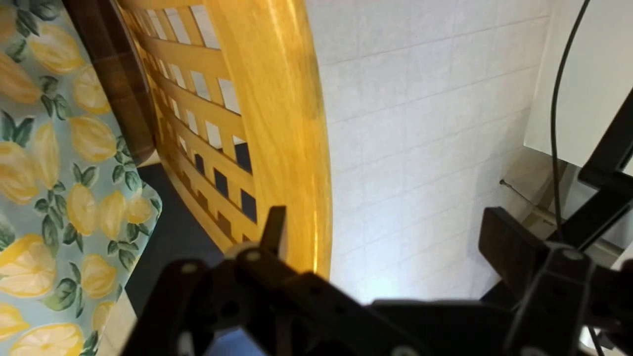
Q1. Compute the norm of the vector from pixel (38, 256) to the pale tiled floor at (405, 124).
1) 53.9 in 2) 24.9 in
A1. 1

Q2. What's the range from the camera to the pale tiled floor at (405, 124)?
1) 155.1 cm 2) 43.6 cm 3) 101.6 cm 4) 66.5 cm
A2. 1

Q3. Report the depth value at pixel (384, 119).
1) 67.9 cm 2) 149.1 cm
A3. 2

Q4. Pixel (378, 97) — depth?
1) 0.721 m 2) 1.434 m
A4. 2

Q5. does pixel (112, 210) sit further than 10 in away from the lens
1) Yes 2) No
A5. 1

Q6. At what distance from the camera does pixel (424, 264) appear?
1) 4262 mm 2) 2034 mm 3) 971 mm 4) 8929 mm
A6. 2

